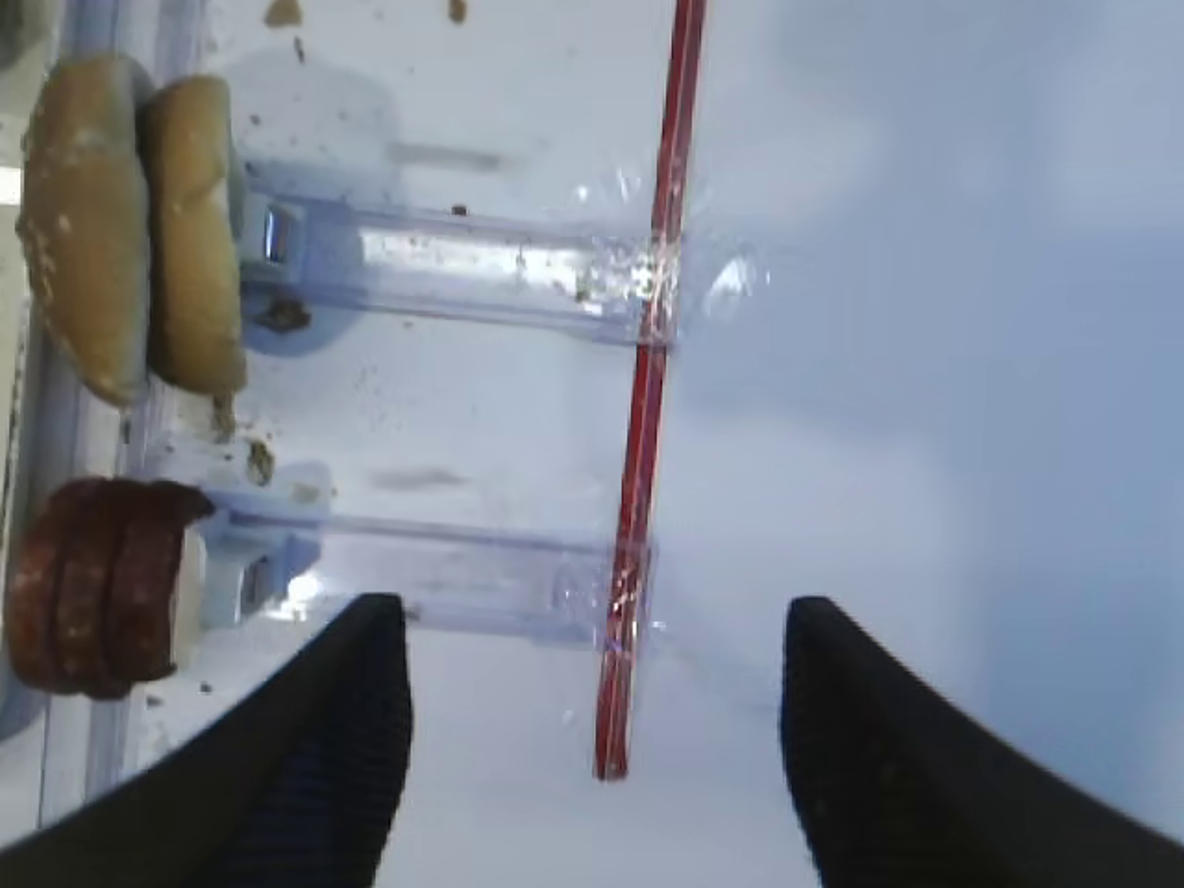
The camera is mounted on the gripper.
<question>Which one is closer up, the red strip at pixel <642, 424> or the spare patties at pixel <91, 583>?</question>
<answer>Pretty sure it's the spare patties.</answer>
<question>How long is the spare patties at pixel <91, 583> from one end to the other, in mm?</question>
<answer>I'd put the spare patties at pixel <91, 583> at 60 millimetres.</answer>
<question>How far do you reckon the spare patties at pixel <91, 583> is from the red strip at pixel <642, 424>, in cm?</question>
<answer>I'd say 17.0 centimetres.</answer>
